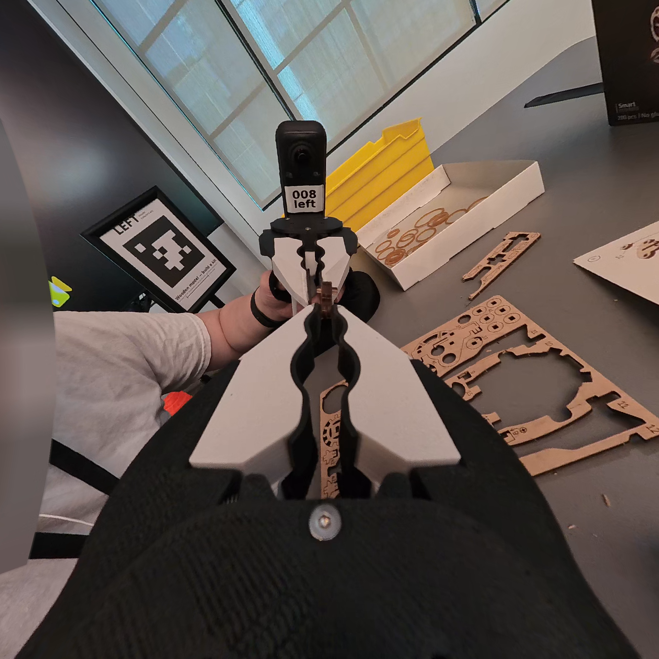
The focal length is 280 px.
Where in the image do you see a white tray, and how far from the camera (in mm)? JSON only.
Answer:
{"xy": [528, 185], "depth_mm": 273}

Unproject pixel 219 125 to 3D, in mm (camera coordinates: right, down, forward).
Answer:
(-954, -1761, 2390)

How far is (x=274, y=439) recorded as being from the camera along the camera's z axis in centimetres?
6.8

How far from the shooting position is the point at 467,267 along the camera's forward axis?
274 mm

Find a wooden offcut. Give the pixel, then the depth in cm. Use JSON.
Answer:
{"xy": [499, 260], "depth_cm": 25.4}

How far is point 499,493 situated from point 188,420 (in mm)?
76

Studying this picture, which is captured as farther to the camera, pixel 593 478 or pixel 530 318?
pixel 530 318

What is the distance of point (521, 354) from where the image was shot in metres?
0.177

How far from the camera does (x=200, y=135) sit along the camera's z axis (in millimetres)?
2375

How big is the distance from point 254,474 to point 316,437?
0.636 feet

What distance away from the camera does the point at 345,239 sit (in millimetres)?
256

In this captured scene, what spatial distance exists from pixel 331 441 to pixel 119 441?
0.246 meters

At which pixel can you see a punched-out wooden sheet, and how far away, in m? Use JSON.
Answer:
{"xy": [534, 385], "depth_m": 0.163}

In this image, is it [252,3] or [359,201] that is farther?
[252,3]

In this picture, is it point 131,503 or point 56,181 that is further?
point 56,181

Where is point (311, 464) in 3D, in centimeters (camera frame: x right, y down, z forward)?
(-1.5, 11.0, 22.5)

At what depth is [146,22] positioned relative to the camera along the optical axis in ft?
6.692

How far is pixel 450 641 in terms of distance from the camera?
0.038 m

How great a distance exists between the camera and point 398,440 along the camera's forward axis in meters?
0.069

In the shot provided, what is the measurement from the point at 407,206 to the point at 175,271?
2.211 feet
